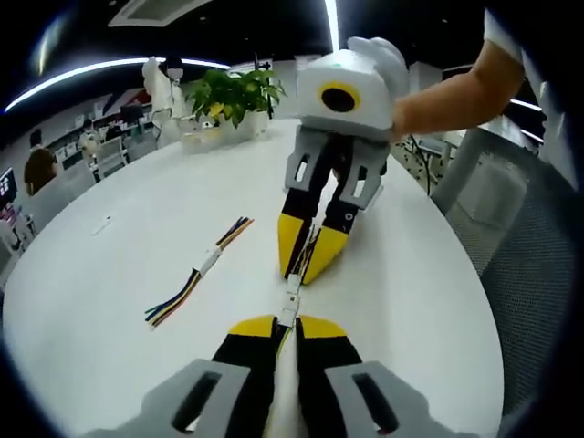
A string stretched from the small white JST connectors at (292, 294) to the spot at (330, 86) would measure 6in.
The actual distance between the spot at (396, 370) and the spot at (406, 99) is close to 11in.
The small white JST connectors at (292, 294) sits 5in from the camera.
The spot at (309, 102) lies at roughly 5in from the camera.
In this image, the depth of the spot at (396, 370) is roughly 3in.
